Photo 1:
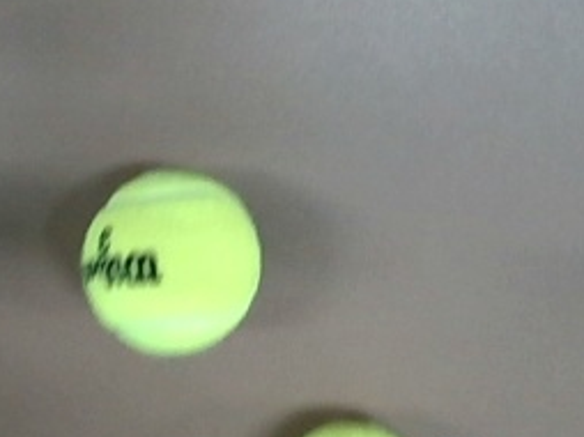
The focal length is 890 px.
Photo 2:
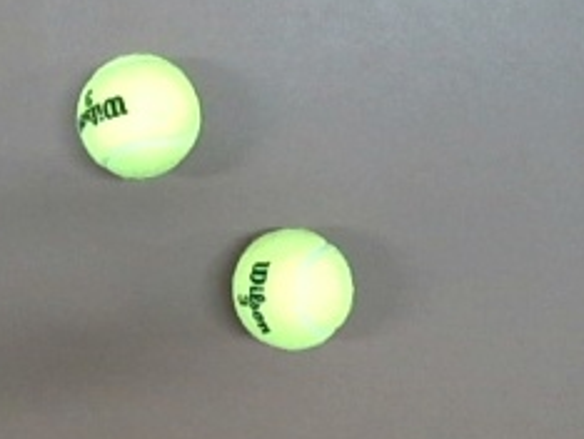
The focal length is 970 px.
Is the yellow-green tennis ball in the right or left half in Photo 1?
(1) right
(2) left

(2) left

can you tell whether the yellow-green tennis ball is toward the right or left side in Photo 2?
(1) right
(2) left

(2) left

